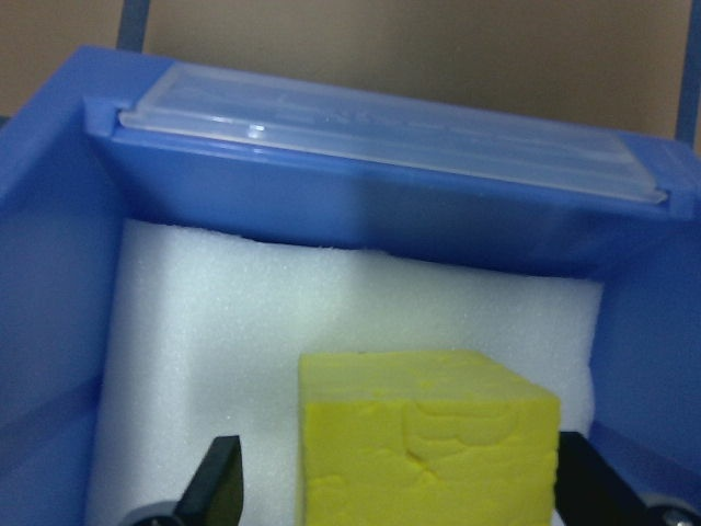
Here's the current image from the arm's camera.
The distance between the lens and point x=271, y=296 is 17.3 centimetres.
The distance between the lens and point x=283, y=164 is 14.1 centimetres.
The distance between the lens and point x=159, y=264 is 16.8 centimetres.
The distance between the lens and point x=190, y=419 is 16.9 centimetres.
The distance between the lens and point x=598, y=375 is 18.2 centimetres.
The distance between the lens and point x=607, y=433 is 17.6 centimetres.
